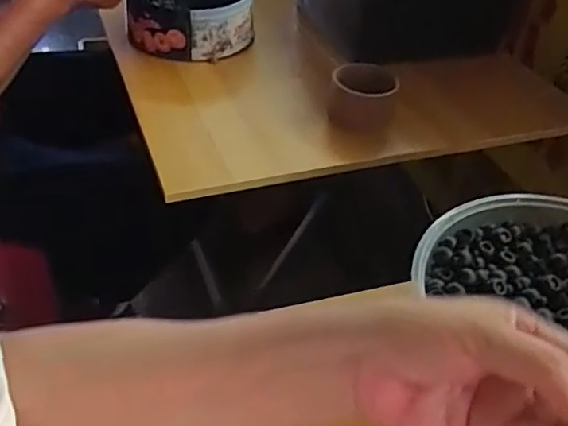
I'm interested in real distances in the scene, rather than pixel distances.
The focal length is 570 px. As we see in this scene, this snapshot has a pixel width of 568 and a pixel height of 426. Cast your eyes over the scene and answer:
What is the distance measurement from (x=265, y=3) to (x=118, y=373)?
954mm

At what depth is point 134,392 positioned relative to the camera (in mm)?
306

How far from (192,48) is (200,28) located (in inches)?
1.34

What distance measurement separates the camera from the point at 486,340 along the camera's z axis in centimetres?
24.9

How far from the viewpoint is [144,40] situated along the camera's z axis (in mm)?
843

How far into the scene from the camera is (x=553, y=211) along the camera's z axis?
1.591 ft

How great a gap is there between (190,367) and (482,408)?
0.148 meters

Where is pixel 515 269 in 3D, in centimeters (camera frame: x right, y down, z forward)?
(17.7, 4.3, 43.9)

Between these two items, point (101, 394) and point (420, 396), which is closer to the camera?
point (420, 396)

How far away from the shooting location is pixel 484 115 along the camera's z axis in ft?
2.612

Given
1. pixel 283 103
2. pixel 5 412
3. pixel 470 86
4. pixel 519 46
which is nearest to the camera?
pixel 5 412

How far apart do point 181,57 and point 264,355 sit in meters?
0.636

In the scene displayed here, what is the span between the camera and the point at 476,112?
80.0 cm

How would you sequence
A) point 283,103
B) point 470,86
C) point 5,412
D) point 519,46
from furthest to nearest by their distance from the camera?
point 519,46 → point 470,86 → point 283,103 → point 5,412

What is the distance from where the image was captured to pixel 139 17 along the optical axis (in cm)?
80.9

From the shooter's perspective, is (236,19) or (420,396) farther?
(236,19)

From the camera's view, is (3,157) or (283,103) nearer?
(283,103)

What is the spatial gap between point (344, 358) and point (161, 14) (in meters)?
0.665

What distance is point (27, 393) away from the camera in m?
0.317

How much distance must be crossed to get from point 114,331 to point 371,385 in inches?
6.18

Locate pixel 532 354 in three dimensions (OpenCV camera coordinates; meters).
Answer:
(0.104, 0.059, 0.240)

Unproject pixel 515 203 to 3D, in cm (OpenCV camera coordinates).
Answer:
(19.5, -0.8, 48.6)

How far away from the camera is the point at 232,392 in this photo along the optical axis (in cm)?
29.9
